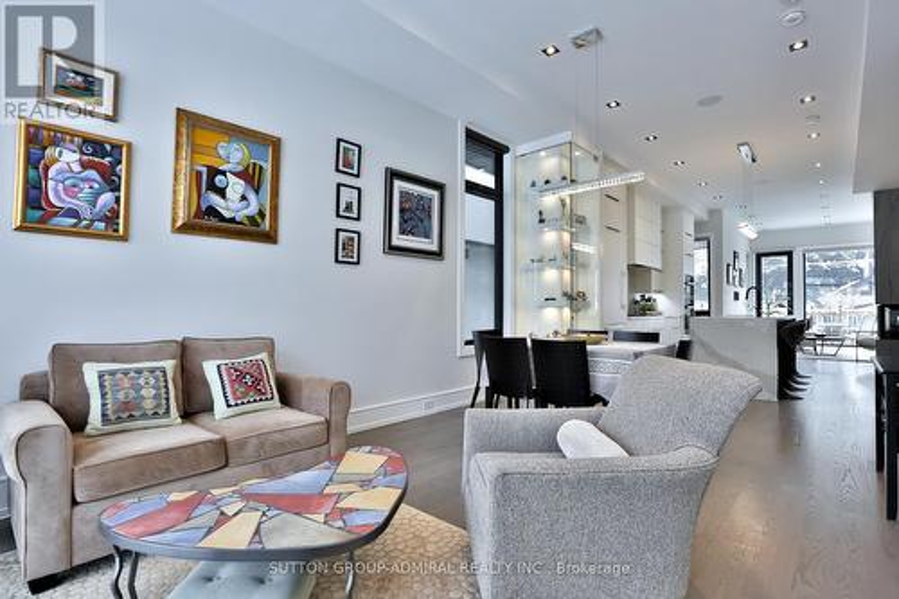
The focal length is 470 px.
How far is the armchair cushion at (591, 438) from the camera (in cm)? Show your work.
Endpoints: (560, 450), (626, 451)
Physical span: about 24.3 cm
Apparent span = sqrt((626 - 560)^2 + (451 - 450)^2) = 66 px
Depth = focal length * physical span / apparent span = 470 * 24.3 / 66 = 173.0 cm
